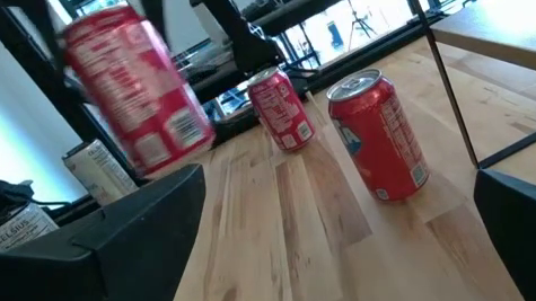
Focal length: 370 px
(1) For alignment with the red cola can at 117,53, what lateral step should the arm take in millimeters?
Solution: left 145 mm
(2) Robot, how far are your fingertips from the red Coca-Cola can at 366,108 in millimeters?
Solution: around 211 mm
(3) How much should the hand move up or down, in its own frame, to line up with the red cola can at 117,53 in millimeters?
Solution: up 11 mm
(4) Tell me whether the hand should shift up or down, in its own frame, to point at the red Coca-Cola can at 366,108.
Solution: down
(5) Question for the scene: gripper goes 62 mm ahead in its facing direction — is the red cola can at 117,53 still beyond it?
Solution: yep
